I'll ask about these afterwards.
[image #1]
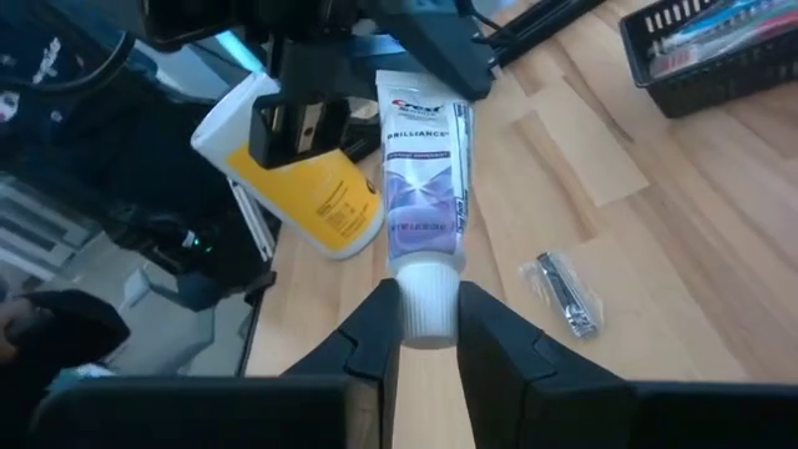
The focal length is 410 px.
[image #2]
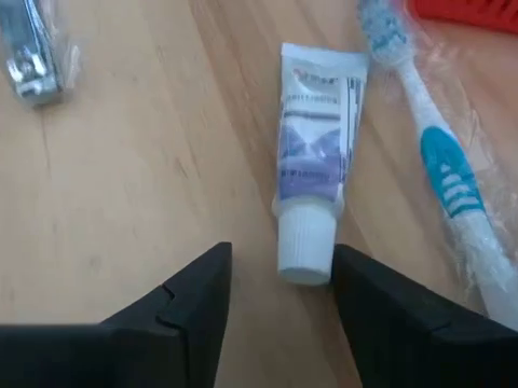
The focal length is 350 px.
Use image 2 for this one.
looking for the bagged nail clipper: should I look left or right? left
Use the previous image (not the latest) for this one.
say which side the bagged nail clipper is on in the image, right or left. right
